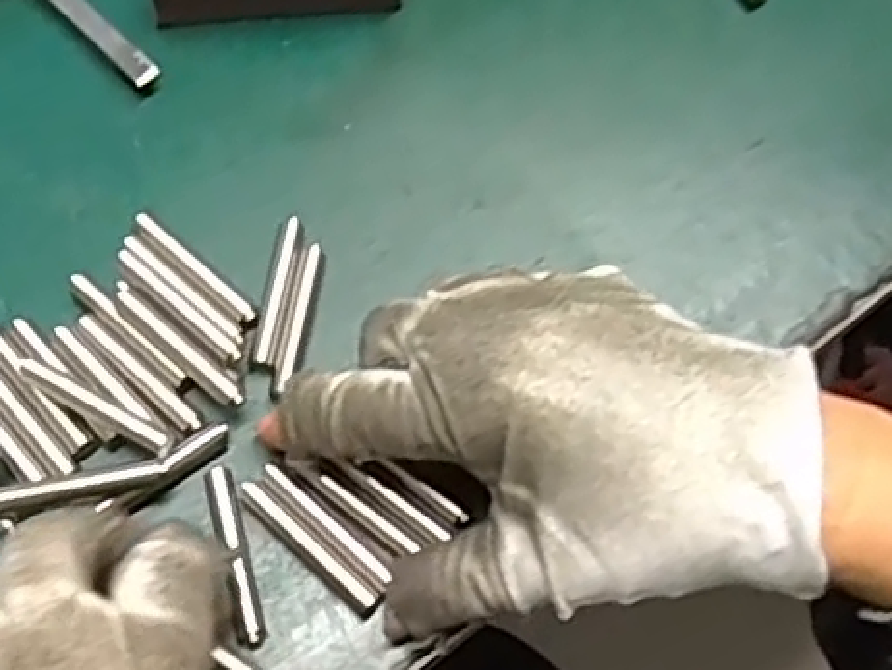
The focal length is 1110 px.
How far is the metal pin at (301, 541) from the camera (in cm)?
29.7
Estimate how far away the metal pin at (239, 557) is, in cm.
29.8
